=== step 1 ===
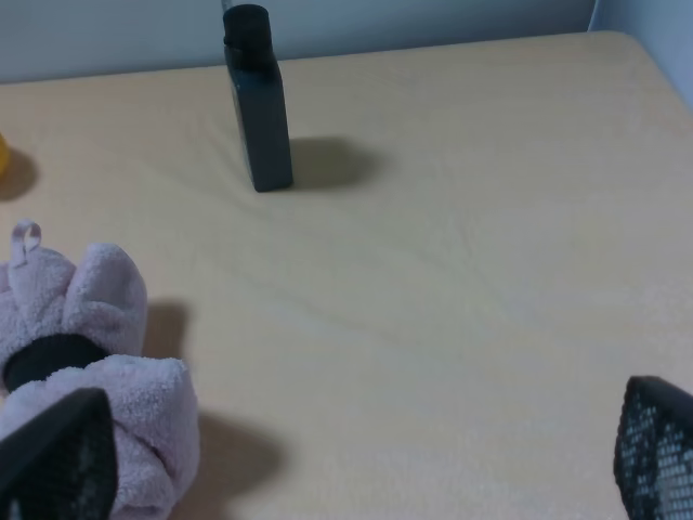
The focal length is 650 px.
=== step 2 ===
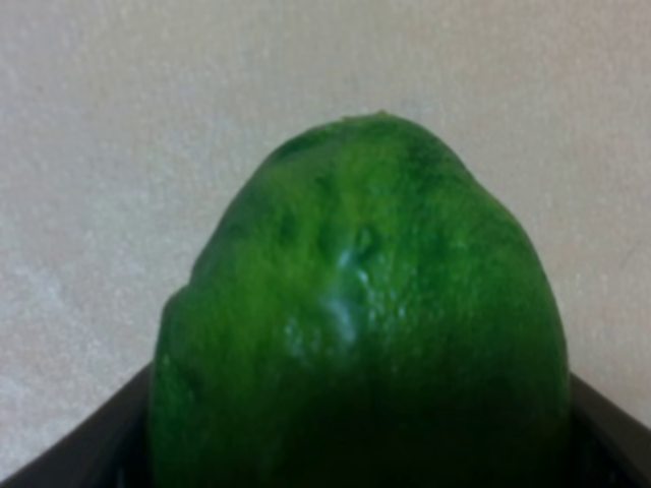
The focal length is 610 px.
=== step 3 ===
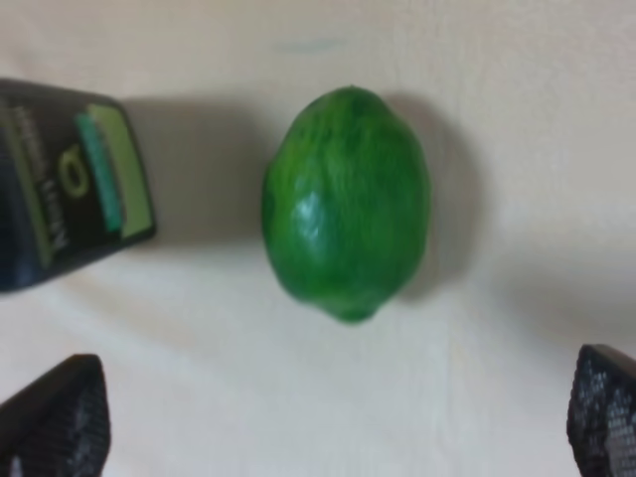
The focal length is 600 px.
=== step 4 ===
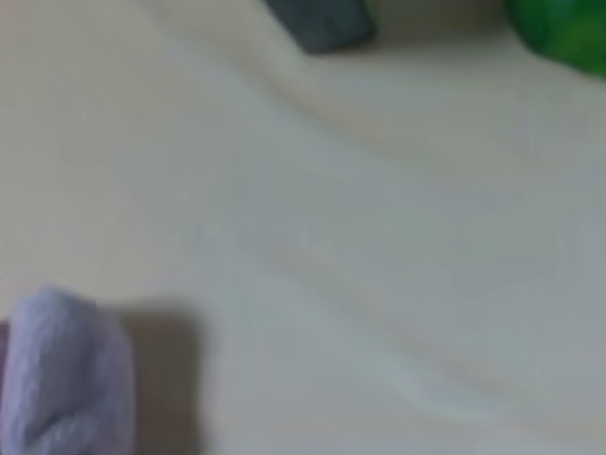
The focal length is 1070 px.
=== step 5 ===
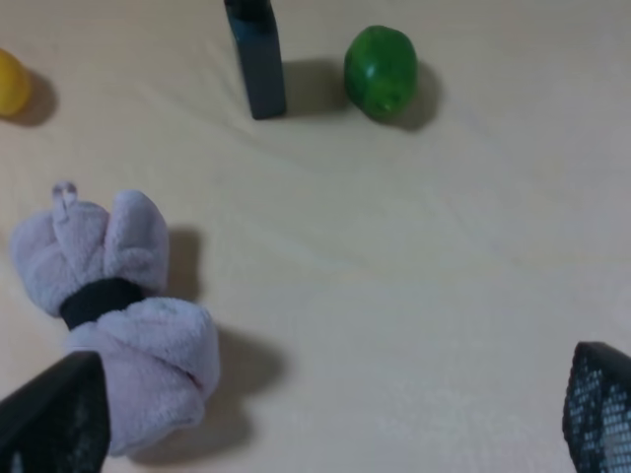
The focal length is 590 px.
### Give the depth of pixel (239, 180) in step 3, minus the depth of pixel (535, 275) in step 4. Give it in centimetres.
-16.5 cm

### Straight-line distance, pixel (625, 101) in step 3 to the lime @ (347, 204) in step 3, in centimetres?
about 12.7 cm

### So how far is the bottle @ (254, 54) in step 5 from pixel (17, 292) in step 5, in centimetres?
about 26.6 cm

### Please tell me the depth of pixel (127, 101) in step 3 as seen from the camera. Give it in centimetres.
about 25.7 cm

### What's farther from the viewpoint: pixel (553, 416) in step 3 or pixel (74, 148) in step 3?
pixel (553, 416) in step 3

